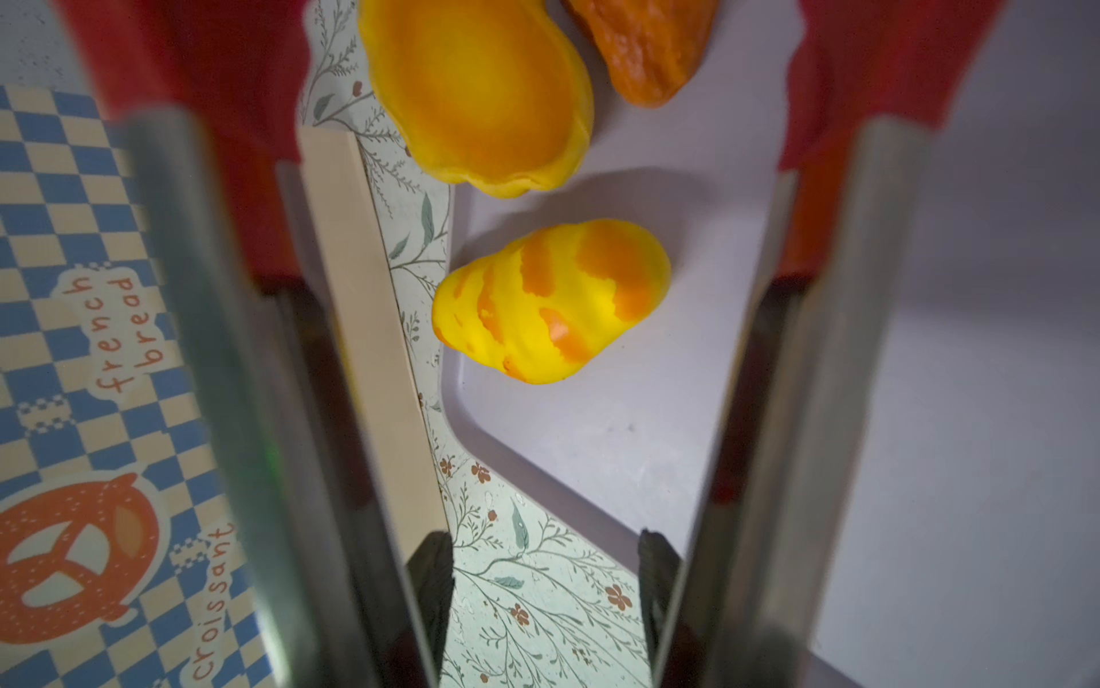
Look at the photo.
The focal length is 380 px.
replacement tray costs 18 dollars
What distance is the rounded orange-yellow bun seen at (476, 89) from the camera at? 0.133 metres
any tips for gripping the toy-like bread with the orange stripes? Close the jaws gently across its narrow middle so it doesn't get squashed or roll away.
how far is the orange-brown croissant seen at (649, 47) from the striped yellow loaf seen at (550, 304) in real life 0.083 metres
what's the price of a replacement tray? 18 dollars
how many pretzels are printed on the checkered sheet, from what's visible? one
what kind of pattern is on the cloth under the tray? It's a pale cloth with a floral pattern of leaves, thin stems and small reddish-brown flowers.
